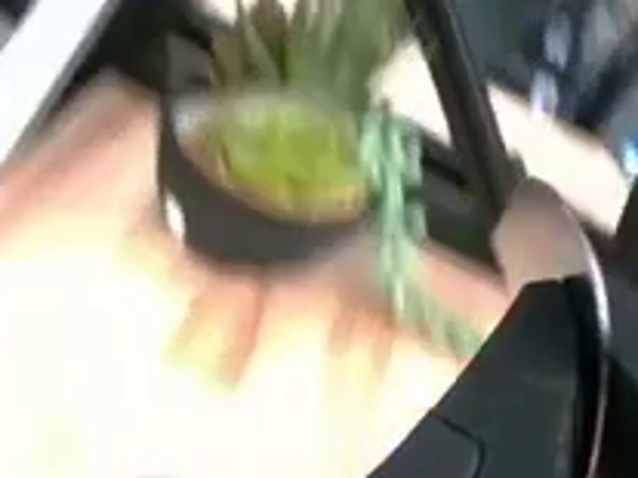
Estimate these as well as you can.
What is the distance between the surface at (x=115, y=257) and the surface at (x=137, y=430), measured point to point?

Around 8.4cm, point to point.

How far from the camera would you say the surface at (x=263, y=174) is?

41.1cm.

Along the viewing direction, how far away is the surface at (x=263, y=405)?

It's about 41.4cm away.

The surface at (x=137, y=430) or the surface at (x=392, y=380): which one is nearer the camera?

Should be the surface at (x=137, y=430).

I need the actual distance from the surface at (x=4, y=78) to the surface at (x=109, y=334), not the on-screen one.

Best guess: 12.2cm.

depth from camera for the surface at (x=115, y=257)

Roughly 44.0cm.

